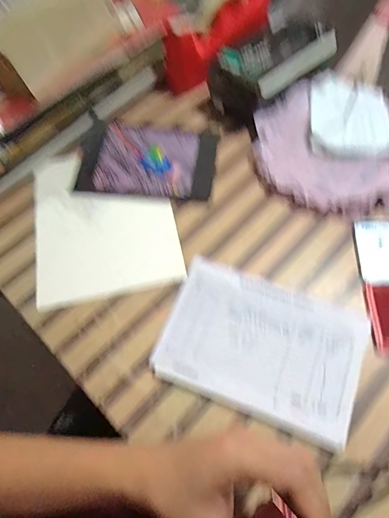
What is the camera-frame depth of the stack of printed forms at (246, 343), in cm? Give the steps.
Opposite edges: (171, 309), (357, 389)
Real size across the line of sight ≈ 22.8 cm
Size in pixels = √((357 − 171)² + (389 − 309)²) = 202 px
Focal length ≈ 350 px
Distance = focal length × real size / size in pixels = 350 × 22.8 / 202 = 39.5 cm
